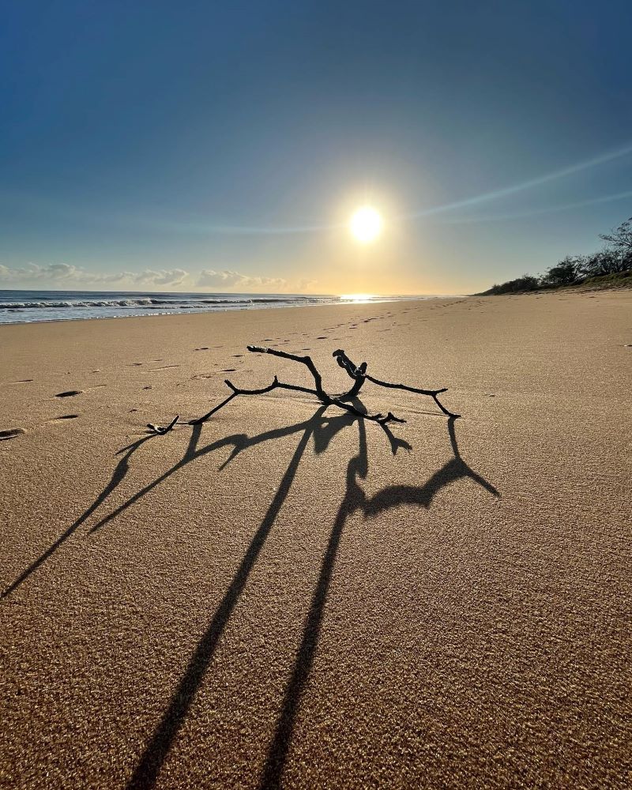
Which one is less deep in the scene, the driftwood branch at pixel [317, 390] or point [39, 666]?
Point [39, 666], it seems.
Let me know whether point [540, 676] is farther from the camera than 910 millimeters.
no
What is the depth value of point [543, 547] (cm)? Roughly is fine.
67 centimeters.
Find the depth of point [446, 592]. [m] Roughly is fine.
Somewhere near 0.62 meters.
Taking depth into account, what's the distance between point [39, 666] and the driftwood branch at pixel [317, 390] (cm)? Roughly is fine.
About 85 centimeters, straight-line.
